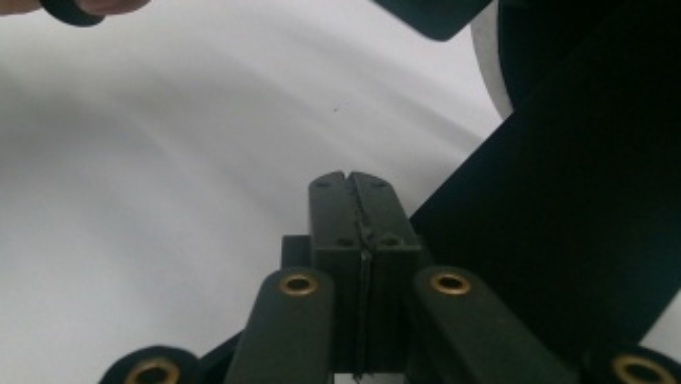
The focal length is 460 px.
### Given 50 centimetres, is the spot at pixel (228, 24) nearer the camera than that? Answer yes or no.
Yes.

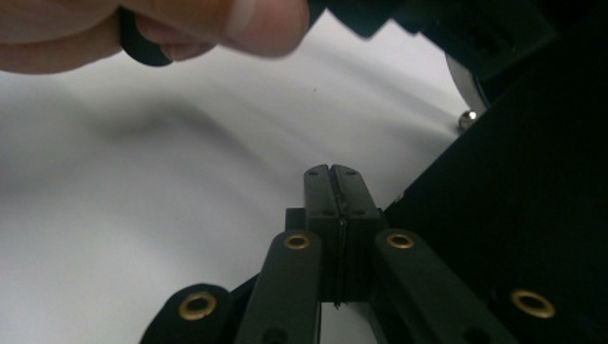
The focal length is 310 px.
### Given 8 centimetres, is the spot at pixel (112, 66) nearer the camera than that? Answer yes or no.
No.

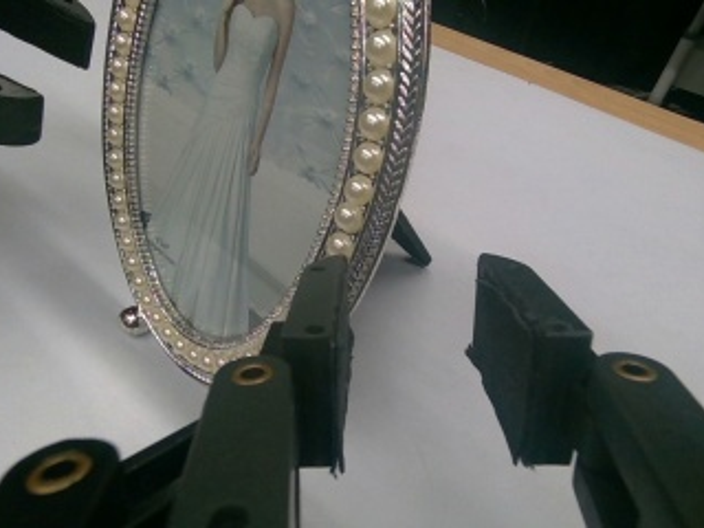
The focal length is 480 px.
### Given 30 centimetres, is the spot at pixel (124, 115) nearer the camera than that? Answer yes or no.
Yes.

